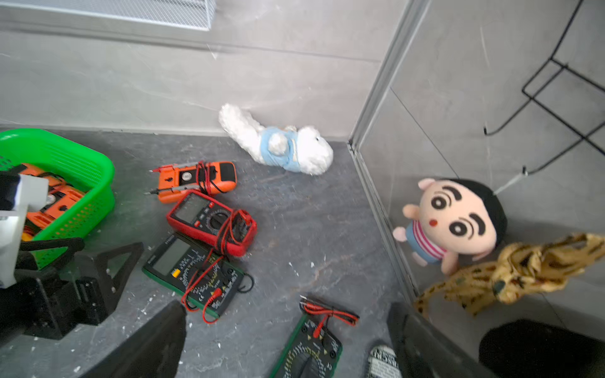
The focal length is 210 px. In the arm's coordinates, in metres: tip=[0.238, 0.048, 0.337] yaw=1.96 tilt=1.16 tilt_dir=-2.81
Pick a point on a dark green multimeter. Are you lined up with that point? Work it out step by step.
Dark green multimeter: pixel (193, 272)
Going straight down, the gripper lands at: (263, 358)
Offset right in the picture ≈ -0.135 m
Offset up in the picture ≈ 0.109 m
Picture right, in the arm's axes = (cos(yaw), sin(yaw)) = (cos(1.96), sin(1.96)) = (-0.379, 0.925)
Picture up, in the arm's axes = (-sin(yaw), cos(yaw)) = (-0.925, -0.379)
Move = offset right × picture right + offset up × picture up = -0.135 × (-0.379, 0.925) + 0.109 × (-0.925, -0.379) = (-0.050, -0.166) m
Target = tip + move = (0.238, 0.048) + (-0.050, -0.166) = (0.188, -0.118) m
Length of the move = √((-0.050)² + (-0.166)²) = 0.173 m
Lined up (within 0.02 m)? 0.173 ≥ 0.02, so no
